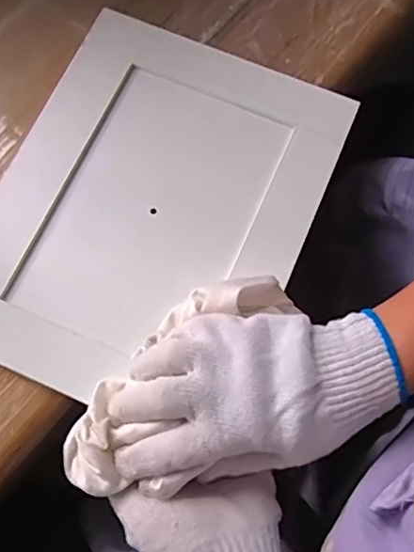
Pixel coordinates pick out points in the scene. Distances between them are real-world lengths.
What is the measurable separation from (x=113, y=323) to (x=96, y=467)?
0.100m

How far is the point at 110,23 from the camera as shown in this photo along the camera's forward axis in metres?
0.447

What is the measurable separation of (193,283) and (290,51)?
218mm

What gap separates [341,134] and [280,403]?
23.3 cm

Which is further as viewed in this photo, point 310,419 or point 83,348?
point 83,348

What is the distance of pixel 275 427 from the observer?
294 millimetres

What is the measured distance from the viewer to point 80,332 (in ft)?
1.187

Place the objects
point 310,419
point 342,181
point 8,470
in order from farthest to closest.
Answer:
point 342,181, point 8,470, point 310,419

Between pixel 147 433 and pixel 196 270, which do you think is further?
pixel 196 270

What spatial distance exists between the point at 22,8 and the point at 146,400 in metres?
0.353

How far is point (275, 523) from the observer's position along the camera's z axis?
0.319 metres

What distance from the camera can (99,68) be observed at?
438mm

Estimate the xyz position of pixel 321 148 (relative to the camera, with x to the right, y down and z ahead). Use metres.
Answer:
(0.085, -0.095, 0.427)

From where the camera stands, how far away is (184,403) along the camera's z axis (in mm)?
295

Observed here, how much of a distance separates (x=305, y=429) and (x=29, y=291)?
20.5 cm

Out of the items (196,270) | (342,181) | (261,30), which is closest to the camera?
(196,270)

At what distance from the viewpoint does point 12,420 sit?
34.8cm

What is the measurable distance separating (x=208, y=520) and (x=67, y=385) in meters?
0.122

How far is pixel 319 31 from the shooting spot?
1.566 ft

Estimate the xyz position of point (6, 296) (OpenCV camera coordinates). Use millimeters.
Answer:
(-137, 14, 368)

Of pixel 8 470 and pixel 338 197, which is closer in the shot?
pixel 8 470

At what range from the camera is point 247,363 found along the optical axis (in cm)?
29.8

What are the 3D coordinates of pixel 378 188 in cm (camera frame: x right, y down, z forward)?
(15.9, -8.0, 53.1)
